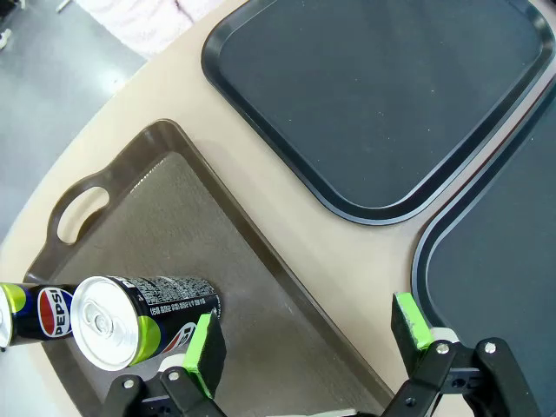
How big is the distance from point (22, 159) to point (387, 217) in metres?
1.837

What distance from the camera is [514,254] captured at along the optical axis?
0.206 metres

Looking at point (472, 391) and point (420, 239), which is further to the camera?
point (420, 239)

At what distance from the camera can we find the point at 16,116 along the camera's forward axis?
4.450ft

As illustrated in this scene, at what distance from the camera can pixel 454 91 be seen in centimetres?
23.2

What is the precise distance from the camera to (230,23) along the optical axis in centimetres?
28.1

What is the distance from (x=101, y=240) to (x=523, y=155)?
40.7cm

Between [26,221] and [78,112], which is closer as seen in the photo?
[26,221]

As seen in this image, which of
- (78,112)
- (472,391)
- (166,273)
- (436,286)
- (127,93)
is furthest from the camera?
(78,112)

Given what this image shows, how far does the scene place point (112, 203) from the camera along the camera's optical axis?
0.286 metres

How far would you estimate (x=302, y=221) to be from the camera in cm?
24.8

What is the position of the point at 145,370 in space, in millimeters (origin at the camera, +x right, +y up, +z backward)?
(-126, -150, -257)

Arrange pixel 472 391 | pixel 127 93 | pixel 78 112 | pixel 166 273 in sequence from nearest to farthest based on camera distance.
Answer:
pixel 472 391 → pixel 166 273 → pixel 127 93 → pixel 78 112

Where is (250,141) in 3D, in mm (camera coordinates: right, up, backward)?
(-23, 62, -266)

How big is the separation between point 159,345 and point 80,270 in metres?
0.193

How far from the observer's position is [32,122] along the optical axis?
1.308m

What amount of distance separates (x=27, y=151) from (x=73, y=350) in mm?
1580

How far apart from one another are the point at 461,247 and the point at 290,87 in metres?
0.197

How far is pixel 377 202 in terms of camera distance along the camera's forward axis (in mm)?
236

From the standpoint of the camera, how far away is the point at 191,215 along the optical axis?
26.6 centimetres

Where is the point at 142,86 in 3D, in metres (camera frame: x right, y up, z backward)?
(-0.148, 0.138, -0.303)

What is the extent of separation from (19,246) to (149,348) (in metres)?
0.335

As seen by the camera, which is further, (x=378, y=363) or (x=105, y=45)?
(x=105, y=45)
